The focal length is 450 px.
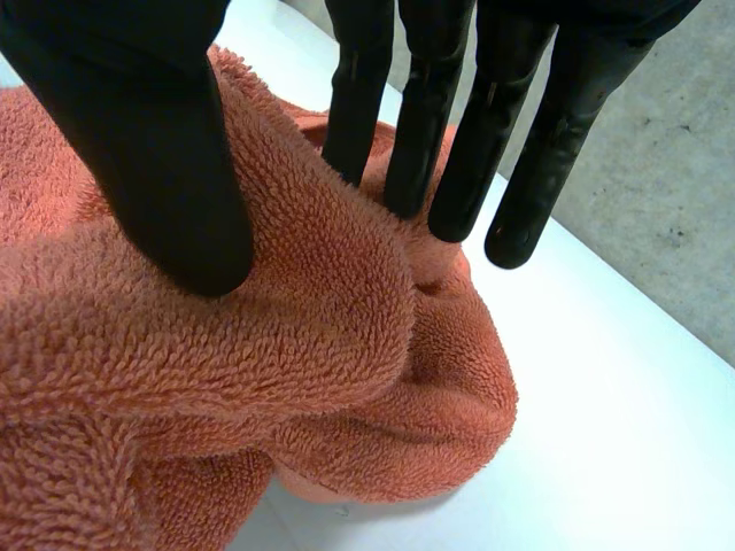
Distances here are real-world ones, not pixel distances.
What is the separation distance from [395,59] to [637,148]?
15.09 inches

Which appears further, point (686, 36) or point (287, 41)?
point (287, 41)

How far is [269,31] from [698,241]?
60.4cm

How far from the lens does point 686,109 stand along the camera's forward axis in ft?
1.620

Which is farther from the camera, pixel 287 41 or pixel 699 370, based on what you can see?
pixel 287 41

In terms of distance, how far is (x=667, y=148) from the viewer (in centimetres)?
51.0

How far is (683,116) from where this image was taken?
1.628 feet

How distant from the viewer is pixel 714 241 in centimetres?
49.5

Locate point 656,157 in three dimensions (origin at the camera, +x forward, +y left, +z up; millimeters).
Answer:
(519, -339, 132)

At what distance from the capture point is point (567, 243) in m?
0.539

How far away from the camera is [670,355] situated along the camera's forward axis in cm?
43.3

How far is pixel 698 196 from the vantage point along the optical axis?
0.498 m

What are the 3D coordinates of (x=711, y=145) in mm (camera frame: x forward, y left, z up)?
(485, -377, 137)

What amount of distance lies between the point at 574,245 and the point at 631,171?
0.354ft

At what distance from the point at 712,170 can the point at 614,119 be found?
118 millimetres

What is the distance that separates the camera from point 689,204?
1.656 feet
